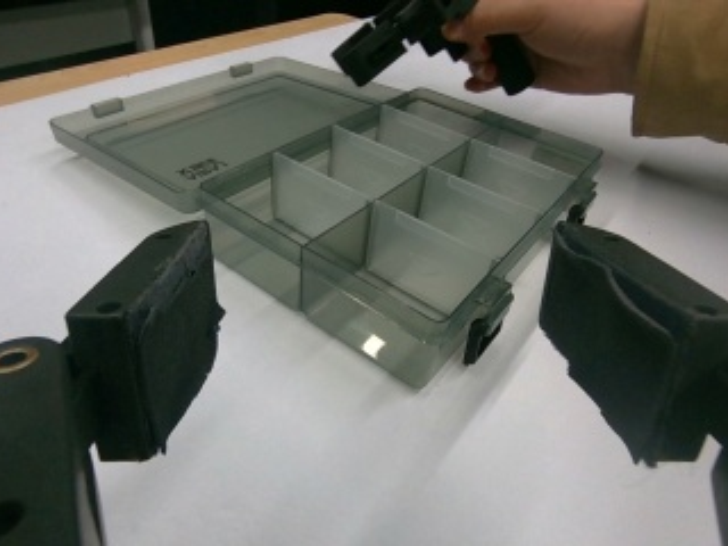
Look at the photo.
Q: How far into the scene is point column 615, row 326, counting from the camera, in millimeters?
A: 88 millimeters
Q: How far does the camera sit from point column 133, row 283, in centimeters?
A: 7.5 centimeters
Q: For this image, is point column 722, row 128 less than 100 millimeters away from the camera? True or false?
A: false
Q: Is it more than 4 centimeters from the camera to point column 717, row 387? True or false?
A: true
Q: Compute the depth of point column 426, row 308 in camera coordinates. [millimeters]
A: 233 millimeters
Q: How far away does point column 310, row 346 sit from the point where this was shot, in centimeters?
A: 21.1 centimeters
